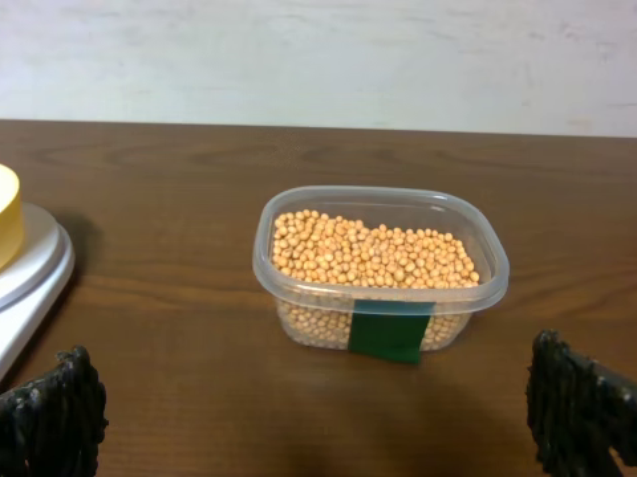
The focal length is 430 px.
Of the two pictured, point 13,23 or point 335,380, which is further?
point 13,23

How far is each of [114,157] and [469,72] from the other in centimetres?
45.9

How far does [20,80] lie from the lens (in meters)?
0.554

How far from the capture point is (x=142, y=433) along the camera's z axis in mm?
244

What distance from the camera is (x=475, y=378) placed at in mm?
287

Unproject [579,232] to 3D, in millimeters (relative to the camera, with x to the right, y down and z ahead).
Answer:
(254, -6, 426)

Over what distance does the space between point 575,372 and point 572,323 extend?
11.50 inches

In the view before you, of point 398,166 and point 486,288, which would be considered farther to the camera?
point 398,166

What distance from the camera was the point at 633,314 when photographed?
34.0 cm

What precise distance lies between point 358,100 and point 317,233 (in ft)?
1.099

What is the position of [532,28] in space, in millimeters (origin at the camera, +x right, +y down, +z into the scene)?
(261, -257, 529)

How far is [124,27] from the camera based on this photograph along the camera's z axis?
519mm

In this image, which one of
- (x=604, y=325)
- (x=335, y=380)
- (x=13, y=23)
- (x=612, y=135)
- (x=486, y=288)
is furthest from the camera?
(x=612, y=135)

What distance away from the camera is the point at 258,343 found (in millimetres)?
301

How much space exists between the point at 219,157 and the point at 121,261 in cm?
20.6

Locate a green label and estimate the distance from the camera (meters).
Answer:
(389, 333), 0.274 meters

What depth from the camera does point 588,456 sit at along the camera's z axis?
2.83 inches

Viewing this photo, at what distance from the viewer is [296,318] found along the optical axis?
27.2 cm
